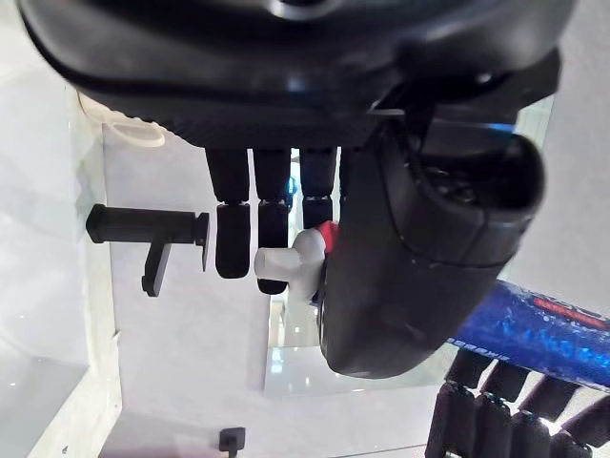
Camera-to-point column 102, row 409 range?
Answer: roughly 19.0 inches
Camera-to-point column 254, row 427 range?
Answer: roughly 27.5 inches
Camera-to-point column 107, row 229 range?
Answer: roughly 17.3 inches
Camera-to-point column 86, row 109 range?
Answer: roughly 15.3 inches
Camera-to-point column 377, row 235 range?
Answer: roughly 2.2 inches
